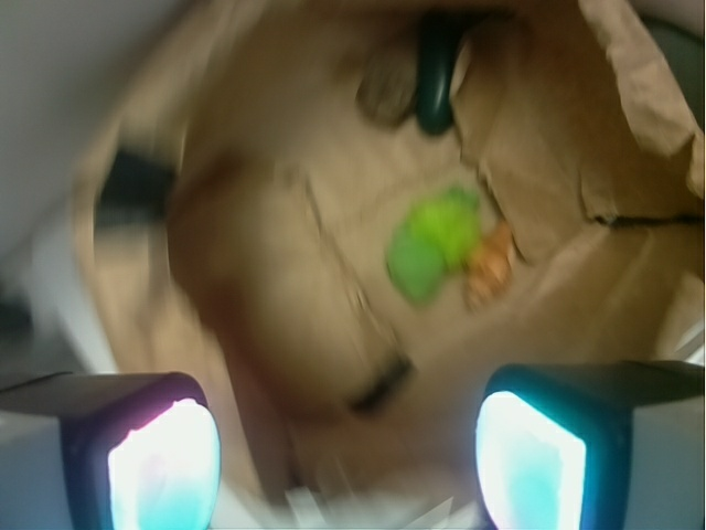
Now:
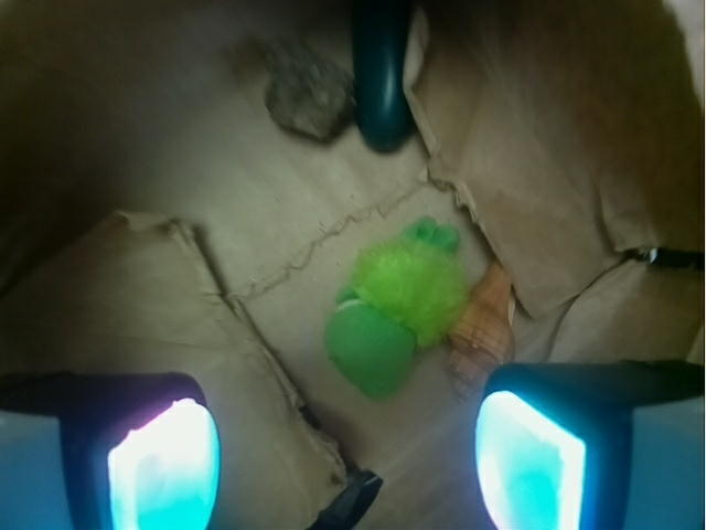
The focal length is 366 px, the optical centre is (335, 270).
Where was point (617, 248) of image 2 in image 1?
[588, 215]
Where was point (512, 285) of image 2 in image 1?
[512, 234]
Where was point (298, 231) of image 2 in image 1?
[369, 189]
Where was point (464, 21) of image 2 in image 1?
[495, 48]
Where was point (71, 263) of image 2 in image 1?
[219, 201]
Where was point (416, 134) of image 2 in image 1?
[454, 126]
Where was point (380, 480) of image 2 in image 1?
[412, 367]
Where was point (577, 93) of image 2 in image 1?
[571, 104]
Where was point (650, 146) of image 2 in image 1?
[616, 145]
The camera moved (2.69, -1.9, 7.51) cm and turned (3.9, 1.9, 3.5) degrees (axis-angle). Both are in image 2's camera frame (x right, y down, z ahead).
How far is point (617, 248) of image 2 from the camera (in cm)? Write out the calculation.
Same point in image 1: (588, 215)
Lens distortion: too large to triangulate
Depth ≈ 14.7 cm
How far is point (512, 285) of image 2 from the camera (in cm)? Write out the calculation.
Same point in image 1: (512, 234)
Lens distortion: small
Without the rotation = (512, 234) rotated by (-3.9, -1.9, -3.5) degrees = (495, 249)
Disparity in y = 249 - 285 = -36 px
Pixels from centre = 249 - 270 = -21 px
Depth = (focal length · move down - pixels from centre · move ahead) / disparity = (366 · (-1.9) - (-21) · 7.51) / (-36) = (-695.4 - (-157.71)) / (-36) = -537.69 / (-36) = 14.9 cm
